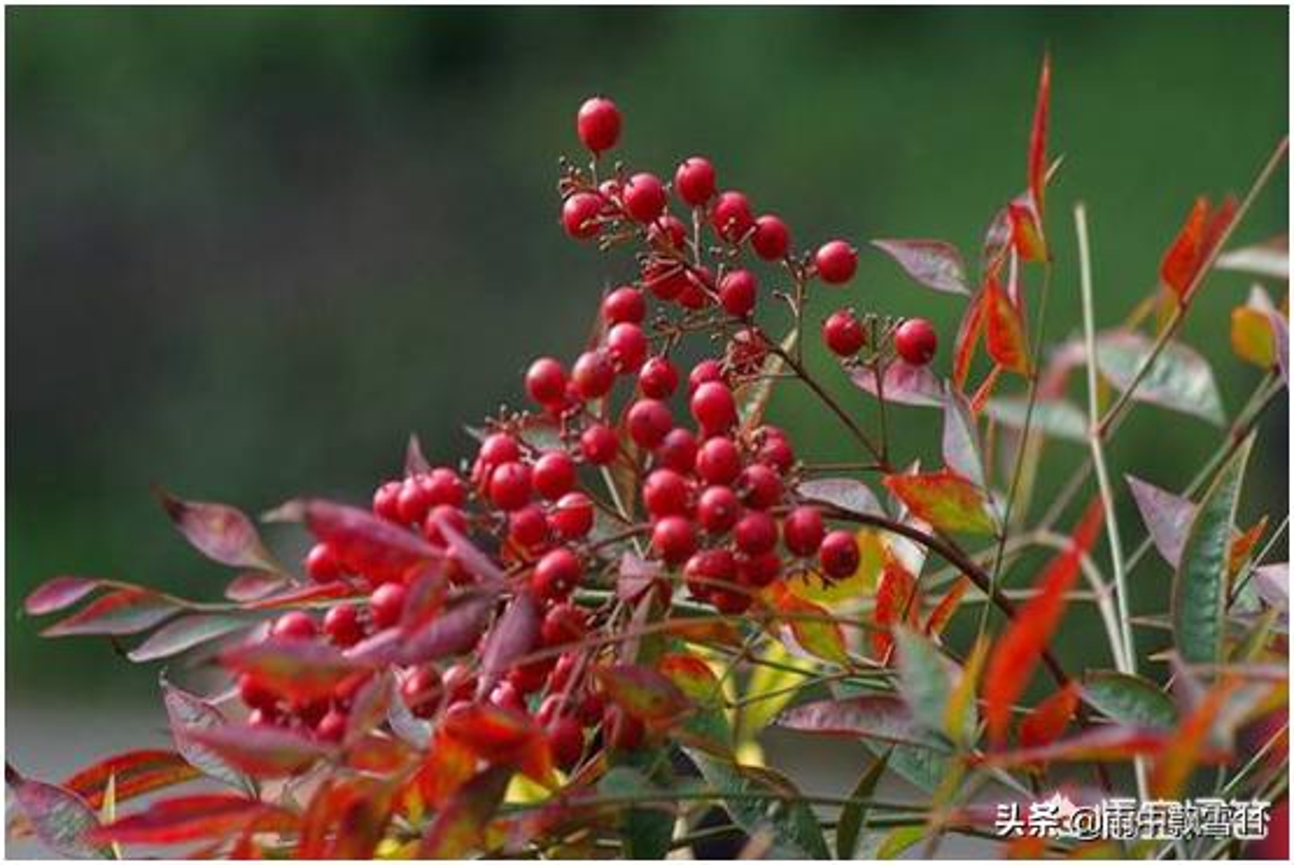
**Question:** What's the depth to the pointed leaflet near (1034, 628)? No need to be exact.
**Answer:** about 53 centimeters

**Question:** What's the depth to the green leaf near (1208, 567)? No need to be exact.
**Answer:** about 62 centimeters

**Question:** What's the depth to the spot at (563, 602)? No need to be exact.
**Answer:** about 62 centimeters

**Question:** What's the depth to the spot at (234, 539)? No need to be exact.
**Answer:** about 70 centimeters

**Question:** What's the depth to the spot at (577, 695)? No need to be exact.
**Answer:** about 63 centimeters

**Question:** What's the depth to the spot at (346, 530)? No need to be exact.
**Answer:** about 59 centimeters

